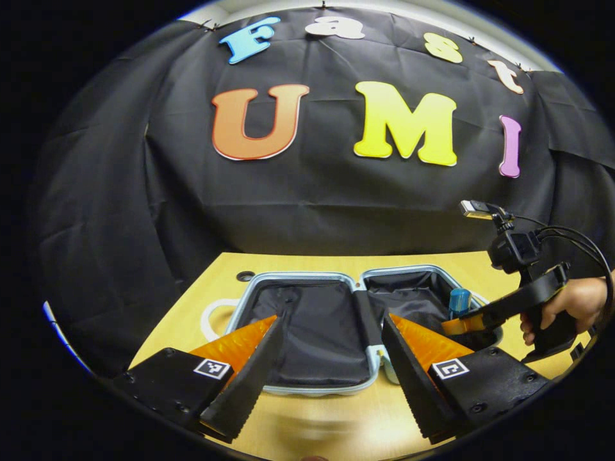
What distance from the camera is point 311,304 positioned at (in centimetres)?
35.1

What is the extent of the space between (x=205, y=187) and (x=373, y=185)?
48.4 cm

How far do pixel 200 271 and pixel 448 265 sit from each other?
83.5cm

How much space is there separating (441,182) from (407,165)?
0.424 feet

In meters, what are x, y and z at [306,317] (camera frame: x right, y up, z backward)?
(-0.006, -0.168, -0.319)

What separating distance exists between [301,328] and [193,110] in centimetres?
73.7

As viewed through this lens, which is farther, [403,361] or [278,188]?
[278,188]

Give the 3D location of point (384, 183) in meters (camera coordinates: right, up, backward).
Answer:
(0.209, 0.149, -0.516)

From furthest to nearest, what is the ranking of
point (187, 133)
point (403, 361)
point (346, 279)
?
point (187, 133) → point (346, 279) → point (403, 361)

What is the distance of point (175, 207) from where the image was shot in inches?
22.14

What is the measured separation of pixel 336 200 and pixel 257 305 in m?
0.366

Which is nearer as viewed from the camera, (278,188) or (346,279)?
(346,279)

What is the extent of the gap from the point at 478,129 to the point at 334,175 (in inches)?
21.63

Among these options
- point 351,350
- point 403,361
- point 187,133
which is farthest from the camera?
point 187,133

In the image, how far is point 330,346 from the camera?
0.809 ft

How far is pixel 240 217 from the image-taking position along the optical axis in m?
0.573

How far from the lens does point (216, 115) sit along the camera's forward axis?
0.477 m

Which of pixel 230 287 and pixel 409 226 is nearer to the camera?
pixel 230 287

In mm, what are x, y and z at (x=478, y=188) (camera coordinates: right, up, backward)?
(563, 166, -486)

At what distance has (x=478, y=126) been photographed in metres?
0.411

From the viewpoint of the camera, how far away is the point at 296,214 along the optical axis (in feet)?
1.865

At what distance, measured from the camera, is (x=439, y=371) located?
0.050 metres

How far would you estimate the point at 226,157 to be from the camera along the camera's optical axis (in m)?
0.515
